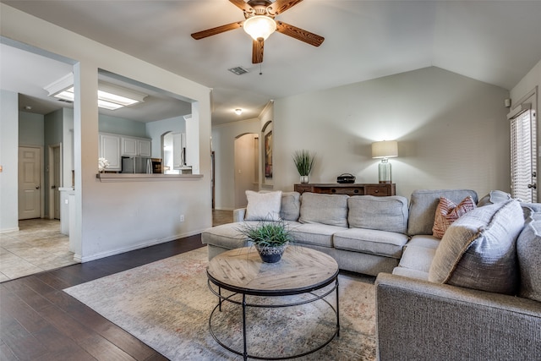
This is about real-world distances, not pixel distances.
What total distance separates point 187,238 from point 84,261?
1471 millimetres

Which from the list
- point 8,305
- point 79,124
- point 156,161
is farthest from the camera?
point 156,161

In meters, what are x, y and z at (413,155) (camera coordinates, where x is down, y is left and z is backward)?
(-0.41, -2.39, -4.30)

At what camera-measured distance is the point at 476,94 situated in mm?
3809

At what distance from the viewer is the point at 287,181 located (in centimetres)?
560

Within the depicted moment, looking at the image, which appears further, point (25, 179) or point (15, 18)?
point (25, 179)

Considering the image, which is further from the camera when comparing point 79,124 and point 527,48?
point 79,124

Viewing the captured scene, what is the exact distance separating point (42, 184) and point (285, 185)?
6506mm

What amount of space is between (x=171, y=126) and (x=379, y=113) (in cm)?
554

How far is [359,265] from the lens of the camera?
2510mm

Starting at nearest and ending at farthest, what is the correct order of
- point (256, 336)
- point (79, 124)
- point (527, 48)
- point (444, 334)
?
point (444, 334), point (256, 336), point (527, 48), point (79, 124)

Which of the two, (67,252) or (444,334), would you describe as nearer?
(444,334)

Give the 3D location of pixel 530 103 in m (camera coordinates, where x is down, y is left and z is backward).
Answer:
(-0.86, -2.91, -2.88)

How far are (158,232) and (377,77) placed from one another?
4487mm

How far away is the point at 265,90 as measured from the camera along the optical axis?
5090mm

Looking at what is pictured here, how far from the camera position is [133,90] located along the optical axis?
15.9 ft

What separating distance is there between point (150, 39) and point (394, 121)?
3892 mm

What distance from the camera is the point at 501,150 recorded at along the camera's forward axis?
12.1ft

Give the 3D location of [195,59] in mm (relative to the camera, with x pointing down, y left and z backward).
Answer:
(-1737, 1075, -3699)

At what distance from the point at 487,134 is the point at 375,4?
267cm

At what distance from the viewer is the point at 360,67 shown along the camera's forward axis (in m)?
4.04

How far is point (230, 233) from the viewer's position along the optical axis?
2828 mm

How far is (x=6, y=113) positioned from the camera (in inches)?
198
